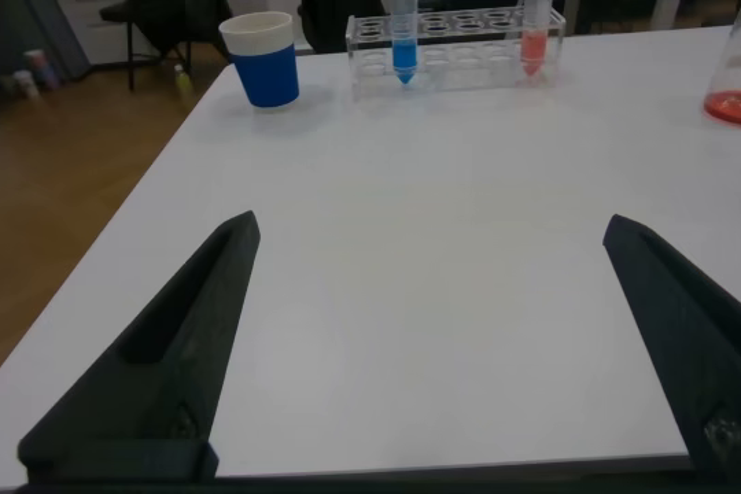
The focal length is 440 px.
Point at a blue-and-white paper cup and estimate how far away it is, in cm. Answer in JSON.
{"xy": [257, 33], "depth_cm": 44.4}
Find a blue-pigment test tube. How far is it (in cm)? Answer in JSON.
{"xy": [402, 26], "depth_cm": 47.9}
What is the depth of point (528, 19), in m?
0.481
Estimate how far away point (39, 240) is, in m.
1.534
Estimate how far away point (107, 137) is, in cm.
209.1
